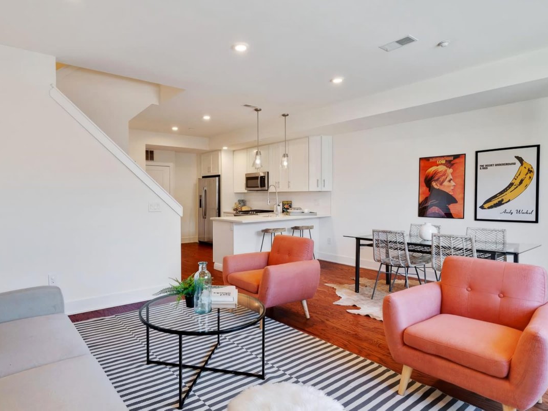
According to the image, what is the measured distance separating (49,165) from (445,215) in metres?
5.09

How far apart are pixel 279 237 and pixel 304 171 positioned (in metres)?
2.85

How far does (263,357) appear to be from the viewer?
2357 mm

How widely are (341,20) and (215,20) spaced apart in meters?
1.03

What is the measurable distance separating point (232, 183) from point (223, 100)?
3.45 meters

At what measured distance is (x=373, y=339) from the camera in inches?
119

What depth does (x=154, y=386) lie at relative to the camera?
7.07 feet

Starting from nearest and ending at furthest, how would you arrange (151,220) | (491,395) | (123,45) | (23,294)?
(491,395)
(23,294)
(123,45)
(151,220)

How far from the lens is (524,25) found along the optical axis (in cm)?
296

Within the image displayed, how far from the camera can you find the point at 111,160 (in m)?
3.66

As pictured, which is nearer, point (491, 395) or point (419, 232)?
point (491, 395)

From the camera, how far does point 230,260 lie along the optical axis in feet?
11.8

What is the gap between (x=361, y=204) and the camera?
597 centimetres

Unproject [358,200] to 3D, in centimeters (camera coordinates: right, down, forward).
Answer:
(148, -9, 602)

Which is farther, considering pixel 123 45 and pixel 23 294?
pixel 123 45

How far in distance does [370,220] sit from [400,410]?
406 cm

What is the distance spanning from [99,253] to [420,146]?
4689mm

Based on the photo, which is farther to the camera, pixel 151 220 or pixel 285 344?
pixel 151 220

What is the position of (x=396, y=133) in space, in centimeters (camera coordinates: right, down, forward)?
(195, -115, 547)

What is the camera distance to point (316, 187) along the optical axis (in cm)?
634

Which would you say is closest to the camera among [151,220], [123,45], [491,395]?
[491,395]

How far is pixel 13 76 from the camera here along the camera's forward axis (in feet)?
10.2

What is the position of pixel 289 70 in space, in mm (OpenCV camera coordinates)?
(169, -1541, 3817)
